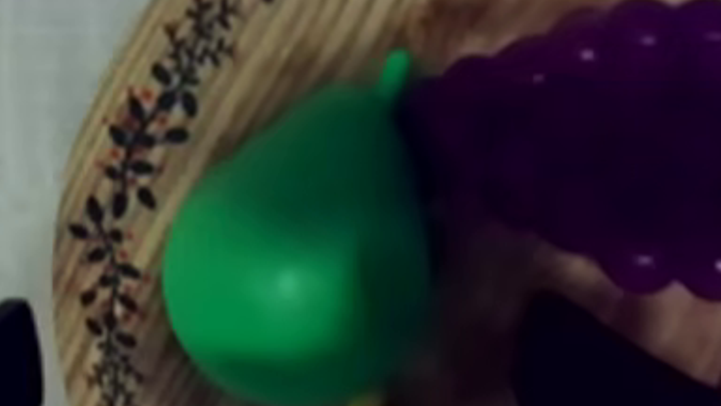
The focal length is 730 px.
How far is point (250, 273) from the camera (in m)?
0.166
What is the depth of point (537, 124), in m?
0.155
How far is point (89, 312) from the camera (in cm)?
25.0
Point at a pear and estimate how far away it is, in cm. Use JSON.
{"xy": [291, 269], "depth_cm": 16.4}
